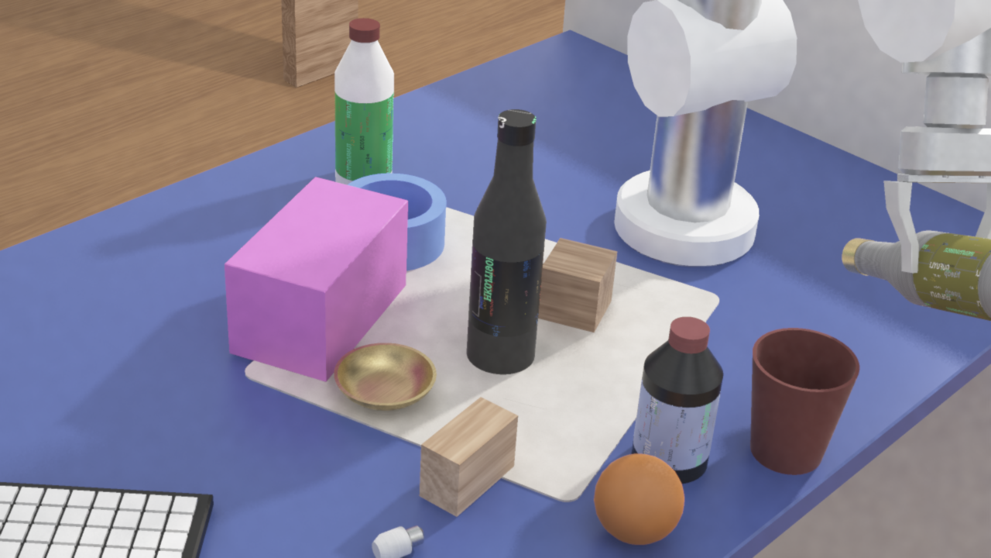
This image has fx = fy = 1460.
Of the bowl at pixel (385, 376) and the ball at pixel (639, 499), the more distant from the viewpoint is the bowl.
The photo places the bottle at pixel (680, 400) at a depth of 110.1 centimetres.
The vector from the bottle at pixel (680, 400) to the ball at pixel (639, 499) has a length of 9.2 centimetres.
The segment joining the surface at (779, 332) and the bowl at pixel (385, 376) has a length of 33.0 centimetres.
The straight-line distance between the surface at (142, 526) and the surface at (733, 335) is 55.6 centimetres.
